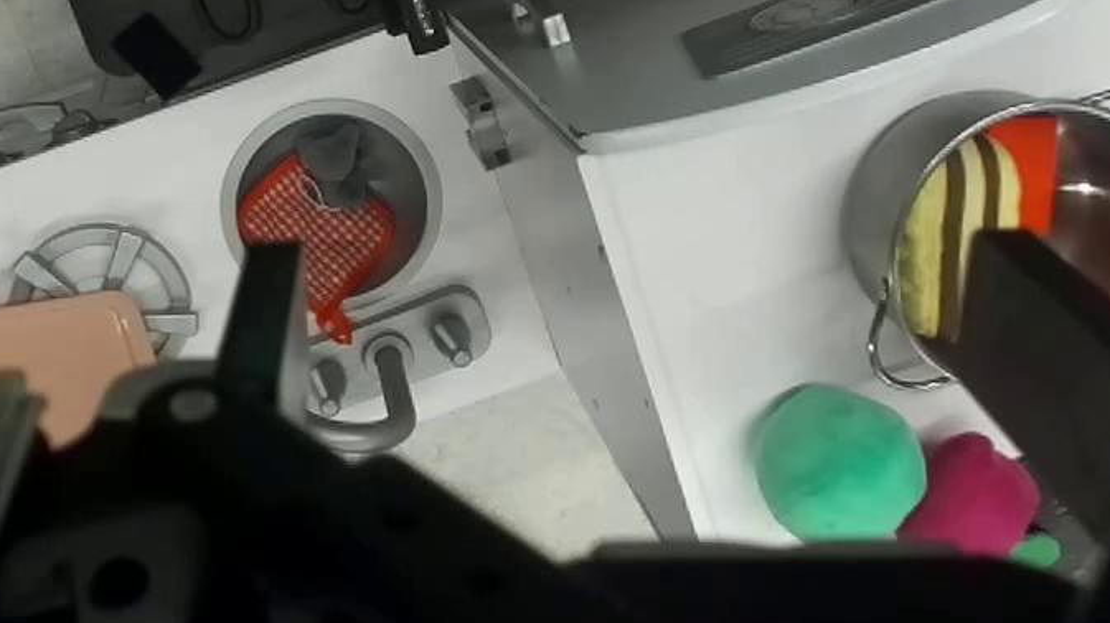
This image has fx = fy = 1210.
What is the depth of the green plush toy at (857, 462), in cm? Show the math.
Actual size: about 6.9 cm
Endpoints: (754, 462), (924, 462)
Size in pixels = 924 - 754 = 170 px
Depth = focal length * actual size / size in pixels = 1210 * 6.9 / 170 = 49.1 cm
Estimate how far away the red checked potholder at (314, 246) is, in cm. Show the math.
Actual size: about 11.3 cm
Endpoints: (239, 208), (369, 275)
Size in pixels = sqrt((369 - 239)^2 + (275 - 208)^2) = 146 px
Depth = focal length * actual size / size in pixels = 1210 * 11.3 / 146 = 93.7 cm
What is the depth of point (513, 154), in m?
0.738
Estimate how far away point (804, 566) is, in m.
0.095
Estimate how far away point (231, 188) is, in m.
0.896
